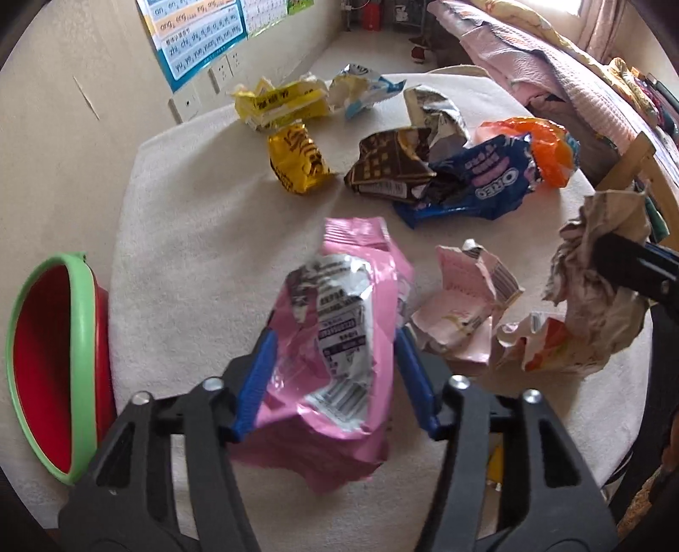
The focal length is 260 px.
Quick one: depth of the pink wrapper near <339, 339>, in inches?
3.9
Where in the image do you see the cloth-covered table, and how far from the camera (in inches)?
<191, 254>, 6.8 inches
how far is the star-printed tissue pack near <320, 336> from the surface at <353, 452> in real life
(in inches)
No star-printed tissue pack in this image.
